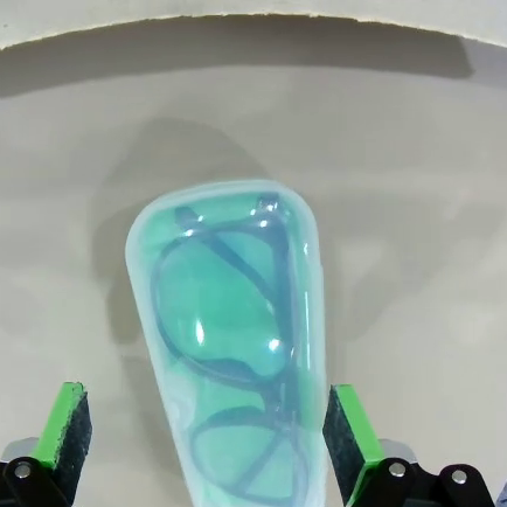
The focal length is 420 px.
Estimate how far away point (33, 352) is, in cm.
16.4
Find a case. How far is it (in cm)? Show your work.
Location: (228, 349)
Opposite edges: (154, 373), (324, 352)
Size in the image = √((324 - 154)² + (373 - 352)²) = 171 px
True size ≈ 6.8 cm
Distance = focal length × true size / size in the image = 420 × 6.8 / 171 = 16.7 cm
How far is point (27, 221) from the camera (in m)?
0.142
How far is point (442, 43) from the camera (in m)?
0.120
